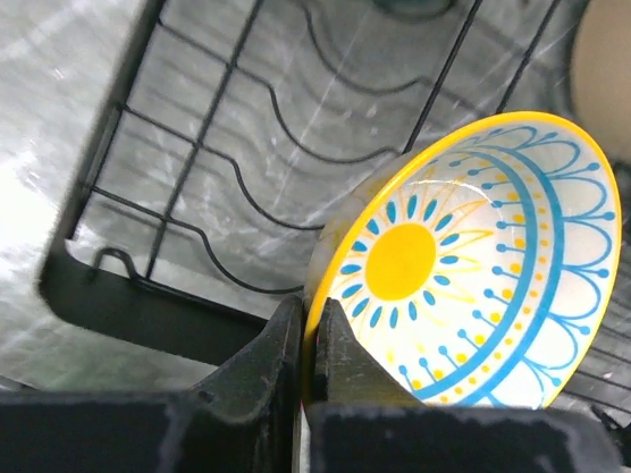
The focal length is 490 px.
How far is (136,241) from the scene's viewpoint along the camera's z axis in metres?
0.238

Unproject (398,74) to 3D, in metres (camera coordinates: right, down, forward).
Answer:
(0.042, -0.082, 0.246)

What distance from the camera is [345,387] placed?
0.080 meters

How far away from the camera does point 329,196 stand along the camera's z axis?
25.7 centimetres

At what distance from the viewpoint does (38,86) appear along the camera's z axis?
0.210 meters

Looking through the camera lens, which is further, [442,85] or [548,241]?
[442,85]

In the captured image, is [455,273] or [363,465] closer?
[363,465]

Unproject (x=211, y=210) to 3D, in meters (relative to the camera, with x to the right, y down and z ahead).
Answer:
(-0.051, -0.013, 0.243)

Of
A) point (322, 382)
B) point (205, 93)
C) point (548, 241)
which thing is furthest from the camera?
point (205, 93)

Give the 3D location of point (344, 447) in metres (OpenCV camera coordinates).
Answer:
(0.002, 0.014, 0.032)

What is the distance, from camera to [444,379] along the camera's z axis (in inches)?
7.28

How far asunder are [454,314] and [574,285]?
0.150 ft

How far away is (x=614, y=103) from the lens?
233 millimetres

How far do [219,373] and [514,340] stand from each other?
0.137 meters

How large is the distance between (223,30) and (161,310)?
126 millimetres

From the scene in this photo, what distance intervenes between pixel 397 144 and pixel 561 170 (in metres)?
0.107

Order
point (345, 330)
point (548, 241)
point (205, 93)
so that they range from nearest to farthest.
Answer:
point (345, 330) < point (548, 241) < point (205, 93)

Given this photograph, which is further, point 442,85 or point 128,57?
point 442,85

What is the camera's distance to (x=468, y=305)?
191 mm

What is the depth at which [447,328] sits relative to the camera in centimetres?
19.0

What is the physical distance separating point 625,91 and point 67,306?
10.18 inches

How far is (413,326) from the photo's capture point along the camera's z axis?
187mm

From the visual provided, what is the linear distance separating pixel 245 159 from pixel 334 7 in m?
0.082
